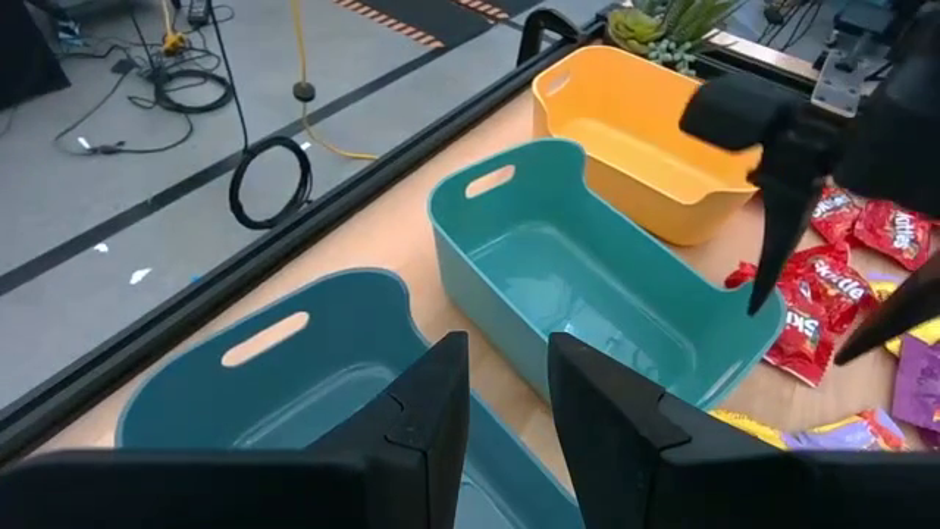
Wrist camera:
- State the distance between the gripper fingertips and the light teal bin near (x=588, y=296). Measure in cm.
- It measures 26.2 cm.
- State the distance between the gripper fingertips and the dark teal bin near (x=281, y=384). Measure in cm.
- It measures 20.0 cm.
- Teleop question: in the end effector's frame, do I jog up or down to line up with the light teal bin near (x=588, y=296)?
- It's down in the gripper's frame.
